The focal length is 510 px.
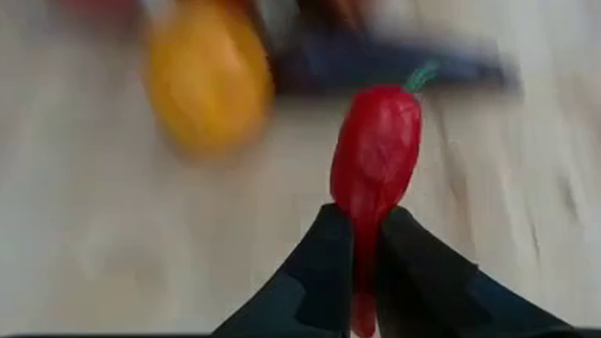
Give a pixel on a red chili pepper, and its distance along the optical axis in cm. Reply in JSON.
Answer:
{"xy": [374, 162], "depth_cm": 9.9}

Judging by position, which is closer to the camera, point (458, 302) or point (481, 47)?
point (458, 302)

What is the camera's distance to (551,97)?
12.74 inches

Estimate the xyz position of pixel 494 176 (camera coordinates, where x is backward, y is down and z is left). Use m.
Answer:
(-0.285, 0.004, -0.111)

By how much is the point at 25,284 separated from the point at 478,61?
267 mm

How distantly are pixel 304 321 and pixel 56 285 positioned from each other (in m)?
0.201

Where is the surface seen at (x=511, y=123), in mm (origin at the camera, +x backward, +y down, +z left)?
(-307, -28, -131)

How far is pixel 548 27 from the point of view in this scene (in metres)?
0.362

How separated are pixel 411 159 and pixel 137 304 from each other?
0.551 feet

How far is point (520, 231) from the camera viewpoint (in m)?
0.268

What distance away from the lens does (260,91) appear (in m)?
0.256

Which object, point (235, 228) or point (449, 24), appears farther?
point (449, 24)

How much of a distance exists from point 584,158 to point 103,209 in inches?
10.75

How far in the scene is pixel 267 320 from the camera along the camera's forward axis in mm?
62

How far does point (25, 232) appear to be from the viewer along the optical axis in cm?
23.9

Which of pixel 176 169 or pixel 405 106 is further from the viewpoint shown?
pixel 176 169

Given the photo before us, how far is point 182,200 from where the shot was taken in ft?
0.841

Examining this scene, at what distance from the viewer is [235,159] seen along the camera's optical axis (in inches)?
10.71
